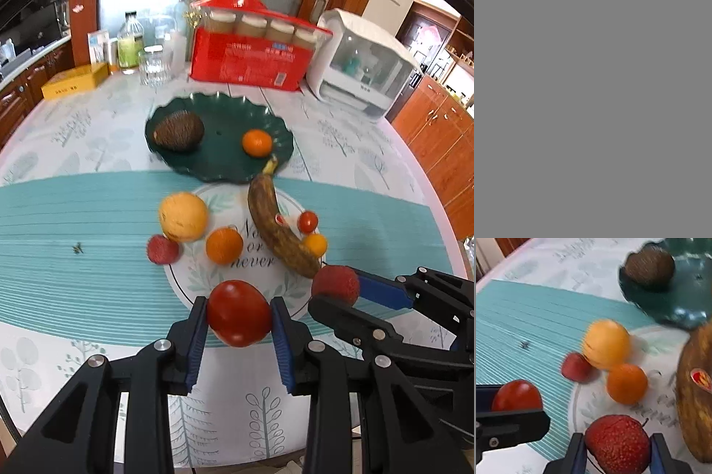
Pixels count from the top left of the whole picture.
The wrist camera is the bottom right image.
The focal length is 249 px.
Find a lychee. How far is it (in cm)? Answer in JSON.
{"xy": [618, 446], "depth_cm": 10.4}
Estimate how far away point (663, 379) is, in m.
0.26
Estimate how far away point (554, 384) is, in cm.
28.8
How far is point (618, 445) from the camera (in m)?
0.10
